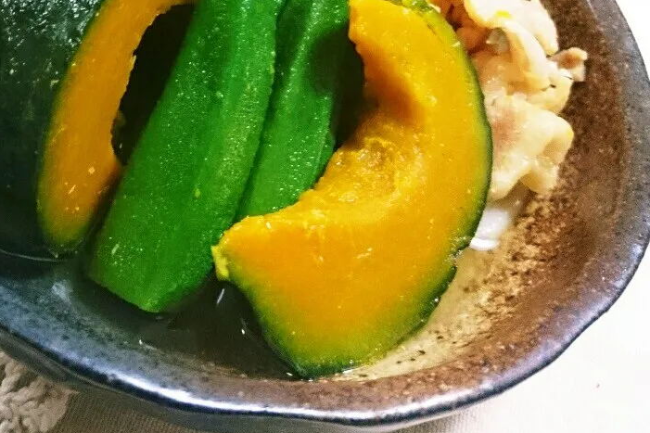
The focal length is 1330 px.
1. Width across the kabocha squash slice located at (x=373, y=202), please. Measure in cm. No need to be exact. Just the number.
3
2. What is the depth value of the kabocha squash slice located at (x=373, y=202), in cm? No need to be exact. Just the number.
22
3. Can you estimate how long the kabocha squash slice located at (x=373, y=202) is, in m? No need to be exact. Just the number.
0.06
